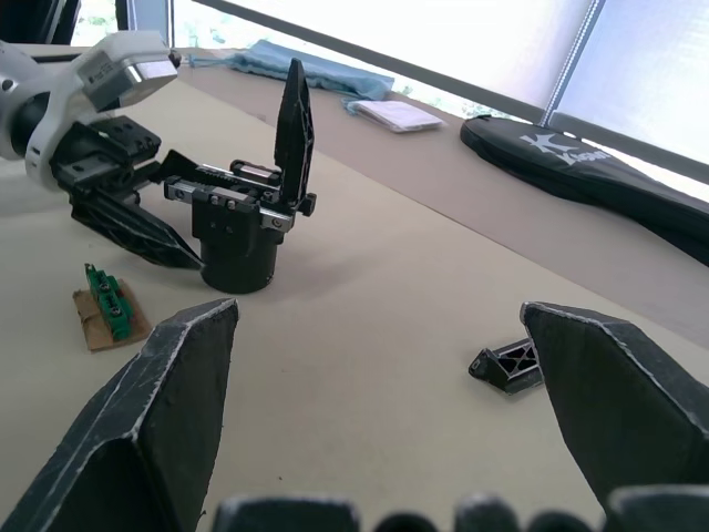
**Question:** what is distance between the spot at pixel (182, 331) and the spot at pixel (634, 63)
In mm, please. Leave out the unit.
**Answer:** 955

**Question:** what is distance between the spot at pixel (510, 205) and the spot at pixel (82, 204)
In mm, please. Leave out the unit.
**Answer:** 420

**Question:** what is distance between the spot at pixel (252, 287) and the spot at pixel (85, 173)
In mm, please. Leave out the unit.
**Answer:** 114

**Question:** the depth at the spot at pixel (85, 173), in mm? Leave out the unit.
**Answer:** 241

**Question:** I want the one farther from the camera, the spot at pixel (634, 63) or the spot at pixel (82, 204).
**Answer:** spot at pixel (634, 63)

